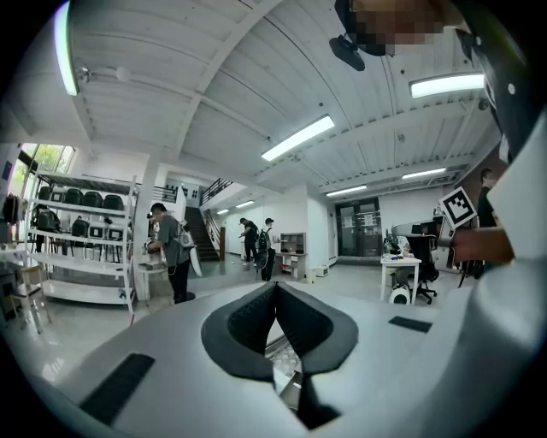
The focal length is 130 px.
### Give me the range from the camera to pixel (314, 123).
1.30m

### Which of these is closer to the viewer: pixel (359, 110) or pixel (263, 210)?
pixel (359, 110)

### Between pixel (392, 183) and pixel (388, 155), which is at greater depth?
pixel (392, 183)

### Looking at this photo, what's the depth of pixel (314, 210)?
3.96m

### How far away does pixel (316, 248) sit from the point where this was shot?
3.81m

### Roughly how far is pixel (314, 123) from pixel (388, 155) in the actual scene?
2.32m

